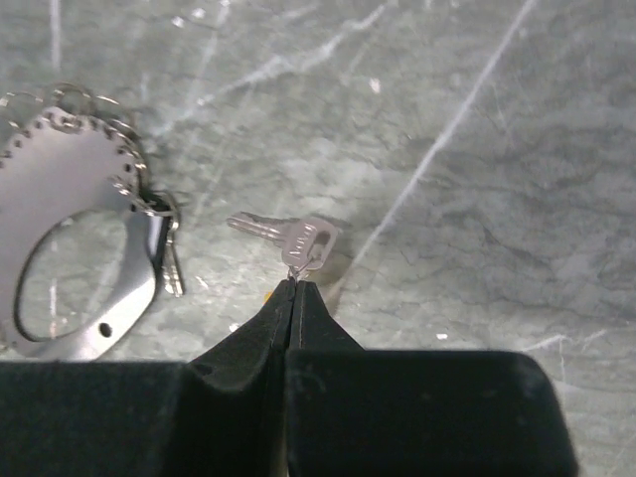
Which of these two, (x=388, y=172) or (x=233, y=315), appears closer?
(x=388, y=172)

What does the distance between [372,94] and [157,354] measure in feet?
0.568

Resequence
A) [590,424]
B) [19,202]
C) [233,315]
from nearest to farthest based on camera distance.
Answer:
[590,424] < [233,315] < [19,202]

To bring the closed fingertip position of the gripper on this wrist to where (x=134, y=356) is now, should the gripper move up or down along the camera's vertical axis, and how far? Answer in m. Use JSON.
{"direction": "down", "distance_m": 0.047}

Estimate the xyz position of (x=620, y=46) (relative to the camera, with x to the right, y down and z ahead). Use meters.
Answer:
(0.103, -0.065, 0.145)

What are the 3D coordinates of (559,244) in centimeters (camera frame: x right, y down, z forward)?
(9.2, 0.2, 16.4)

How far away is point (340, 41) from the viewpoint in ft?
0.562

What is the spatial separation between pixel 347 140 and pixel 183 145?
7.9 centimetres

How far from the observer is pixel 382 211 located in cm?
18.1

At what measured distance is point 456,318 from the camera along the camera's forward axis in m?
0.181

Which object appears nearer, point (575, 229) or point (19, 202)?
point (575, 229)

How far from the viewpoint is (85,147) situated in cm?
21.7

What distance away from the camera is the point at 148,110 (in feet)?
0.665

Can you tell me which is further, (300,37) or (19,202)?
(19,202)

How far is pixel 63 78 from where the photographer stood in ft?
0.698

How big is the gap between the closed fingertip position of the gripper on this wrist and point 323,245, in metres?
0.045

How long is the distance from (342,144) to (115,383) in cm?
15.8

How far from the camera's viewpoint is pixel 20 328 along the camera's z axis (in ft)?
0.852

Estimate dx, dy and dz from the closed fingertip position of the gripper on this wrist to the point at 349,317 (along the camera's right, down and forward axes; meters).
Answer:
(0.021, 0.018, 0.046)

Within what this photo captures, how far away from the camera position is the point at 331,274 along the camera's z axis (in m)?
0.193

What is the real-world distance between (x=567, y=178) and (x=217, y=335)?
6.74 inches

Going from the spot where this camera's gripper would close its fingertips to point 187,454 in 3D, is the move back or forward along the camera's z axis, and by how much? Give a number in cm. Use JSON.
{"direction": "back", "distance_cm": 11.4}

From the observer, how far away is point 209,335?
220 mm

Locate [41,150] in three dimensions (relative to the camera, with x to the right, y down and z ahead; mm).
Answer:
(-147, -47, 225)

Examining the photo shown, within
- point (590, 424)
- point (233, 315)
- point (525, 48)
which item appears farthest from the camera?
point (233, 315)

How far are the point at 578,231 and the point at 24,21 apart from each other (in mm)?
272

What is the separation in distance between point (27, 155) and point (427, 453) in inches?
10.45
